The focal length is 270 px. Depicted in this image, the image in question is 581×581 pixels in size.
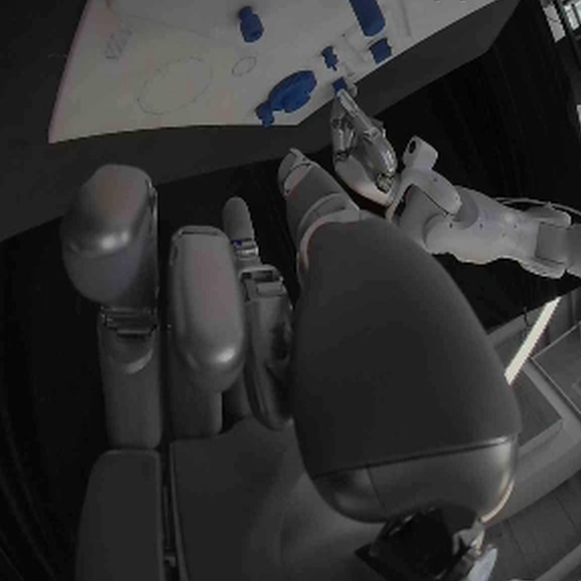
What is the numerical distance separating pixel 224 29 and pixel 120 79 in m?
0.075

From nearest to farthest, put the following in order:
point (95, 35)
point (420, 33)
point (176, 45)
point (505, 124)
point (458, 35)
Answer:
point (95, 35), point (176, 45), point (420, 33), point (458, 35), point (505, 124)

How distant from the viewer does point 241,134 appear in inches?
14.28

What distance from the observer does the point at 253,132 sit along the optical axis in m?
0.380

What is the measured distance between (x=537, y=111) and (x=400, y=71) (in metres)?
1.307

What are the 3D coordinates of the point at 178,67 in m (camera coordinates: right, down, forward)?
(-0.083, -0.125, 0.158)

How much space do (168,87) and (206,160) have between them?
220 millimetres

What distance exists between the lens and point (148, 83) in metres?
0.154

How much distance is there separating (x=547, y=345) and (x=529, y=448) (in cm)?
96.9

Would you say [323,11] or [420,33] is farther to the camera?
[420,33]

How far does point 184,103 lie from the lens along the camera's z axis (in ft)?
0.678

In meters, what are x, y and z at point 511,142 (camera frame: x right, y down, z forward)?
(1.185, -0.607, 1.048)

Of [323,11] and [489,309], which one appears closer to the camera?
[323,11]

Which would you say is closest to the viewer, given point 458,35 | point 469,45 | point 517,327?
point 458,35

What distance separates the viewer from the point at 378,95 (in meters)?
0.518

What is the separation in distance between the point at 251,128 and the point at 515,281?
1.436 metres

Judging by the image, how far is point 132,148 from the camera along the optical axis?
22.9cm

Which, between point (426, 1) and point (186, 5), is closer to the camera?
point (186, 5)

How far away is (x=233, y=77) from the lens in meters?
0.208

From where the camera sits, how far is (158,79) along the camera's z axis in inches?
6.19

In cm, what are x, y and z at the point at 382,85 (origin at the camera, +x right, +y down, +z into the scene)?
(18.2, -32.5, 45.3)

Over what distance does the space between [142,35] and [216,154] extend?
11.02 inches

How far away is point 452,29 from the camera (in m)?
0.290
